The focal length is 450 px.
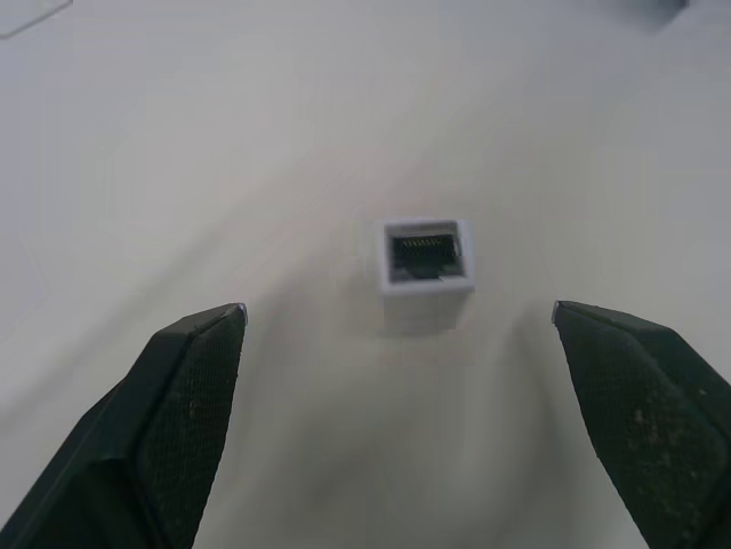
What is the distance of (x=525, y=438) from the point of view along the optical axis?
0.325 feet

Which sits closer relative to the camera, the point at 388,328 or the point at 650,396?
the point at 650,396

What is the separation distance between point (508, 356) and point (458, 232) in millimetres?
32

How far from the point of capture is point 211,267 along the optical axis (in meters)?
0.118

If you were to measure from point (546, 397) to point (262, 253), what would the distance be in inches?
3.06

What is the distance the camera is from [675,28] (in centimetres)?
15.5

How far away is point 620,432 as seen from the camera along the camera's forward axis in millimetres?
75

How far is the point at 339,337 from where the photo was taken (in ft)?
0.353

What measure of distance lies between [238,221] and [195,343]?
56 millimetres

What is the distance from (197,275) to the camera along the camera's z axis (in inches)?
4.60

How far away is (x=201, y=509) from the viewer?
7.2 centimetres

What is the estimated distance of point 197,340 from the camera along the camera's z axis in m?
0.075

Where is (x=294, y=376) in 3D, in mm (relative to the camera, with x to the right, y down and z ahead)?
(-16, 23, 104)

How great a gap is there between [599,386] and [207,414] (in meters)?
0.070

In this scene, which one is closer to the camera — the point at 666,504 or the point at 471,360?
the point at 666,504

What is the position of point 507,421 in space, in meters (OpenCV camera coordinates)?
(0.032, 0.033, 0.101)

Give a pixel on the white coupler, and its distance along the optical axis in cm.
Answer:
(424, 257), 10.6 cm

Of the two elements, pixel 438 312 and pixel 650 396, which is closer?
pixel 650 396
